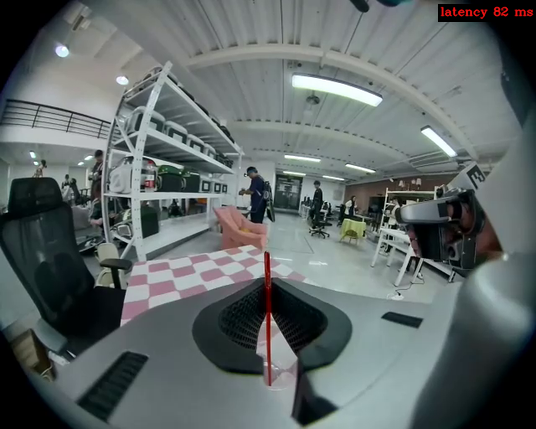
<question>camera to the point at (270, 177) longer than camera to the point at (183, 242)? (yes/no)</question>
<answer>Yes.</answer>
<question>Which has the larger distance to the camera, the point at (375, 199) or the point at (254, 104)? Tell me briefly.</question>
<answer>The more distant is the point at (375, 199).</answer>
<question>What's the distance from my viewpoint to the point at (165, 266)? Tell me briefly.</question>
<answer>Around 1.3 feet.</answer>
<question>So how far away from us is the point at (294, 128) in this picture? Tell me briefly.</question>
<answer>About 8.7 feet.</answer>
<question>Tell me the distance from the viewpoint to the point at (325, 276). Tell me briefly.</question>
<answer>The depth is 5.7 feet.</answer>
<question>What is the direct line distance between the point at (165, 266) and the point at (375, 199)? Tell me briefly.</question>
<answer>Just about 19.2 feet.</answer>
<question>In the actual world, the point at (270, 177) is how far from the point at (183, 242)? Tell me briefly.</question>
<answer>Roughly 13.1 feet.</answer>
